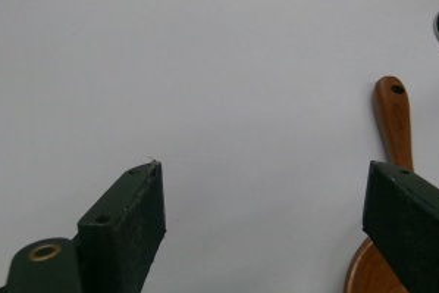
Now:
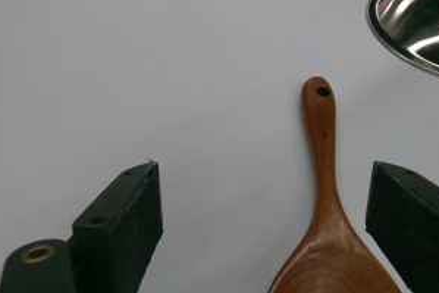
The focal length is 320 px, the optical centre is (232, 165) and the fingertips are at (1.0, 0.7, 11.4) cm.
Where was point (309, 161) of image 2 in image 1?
[382, 151]
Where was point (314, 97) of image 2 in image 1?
[389, 94]
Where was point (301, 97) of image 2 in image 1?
[374, 94]
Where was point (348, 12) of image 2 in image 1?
[417, 19]
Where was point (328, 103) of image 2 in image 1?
[402, 100]
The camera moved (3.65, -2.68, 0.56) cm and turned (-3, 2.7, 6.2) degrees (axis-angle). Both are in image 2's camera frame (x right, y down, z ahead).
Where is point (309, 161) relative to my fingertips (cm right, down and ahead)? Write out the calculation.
In image 1: (382, 151)
Lens distortion: small
Corrected for the turn = (382, 151) rotated by (3, -2.7, -6.2) degrees = (361, 120)
Shift in x = 361 - 309 = 52 px
Pixels from centre = 361 - 232 = 129 px
Depth = (focal length × move right - pixels from centre × move ahead) / shift = (320 × 3.65 - 129 × 0.56) / 52 = (1168 - 72.24) / 52 = 1095.76 / 52 = 21.1 cm
Right of the camera = (x - centre x) × depth / focal length = (309 - 232) × 21.1 / 320 = 5.1 cm
Down from the camera = (y - centre y) × depth / focal length = (161 - 165) × 21.1 / 320 = -0.3 cm
Offset = (right, down, depth) - fingertips = (5.1, -0.3, 21.1) - (1.0, 0.7, 11.4) = (4.1, -1.0, 9.7) cm
Would the fingertips close on that exact spot? no
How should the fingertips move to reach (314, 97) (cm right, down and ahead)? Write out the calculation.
In image 1: (389, 94)
Lens distortion: small
Corrected for the turn = (389, 94) rotated by (3, -2.7, -6.2) degrees = (363, 62)
Shift in x = 363 - 314 = 49 px
Pixels from centre = 363 - 232 = 131 px
Depth = (focal length × move right - pixels from centre × move ahead) / shift = (320 × 3.65 - 131 × 0.56) / 49 = (1168 - 73.36) / 49 = 1094.64 / 49 = 22.3 cm
Right of the camera = (x - centre x) × depth / focal length = (314 - 232) × 22.3 / 320 = 5.7 cm
Down from the camera = (y - centre y) × depth / focal length = (97 - 165) × 22.3 / 320 = -4.7 cm
Offset = (right, down, depth) - fingertips = (5.7, -4.7, 22.3) - (1.0, 0.7, 11.4) = (4.7, -5.4, 10.9) cm
Would the fingertips close on that exact spot? no
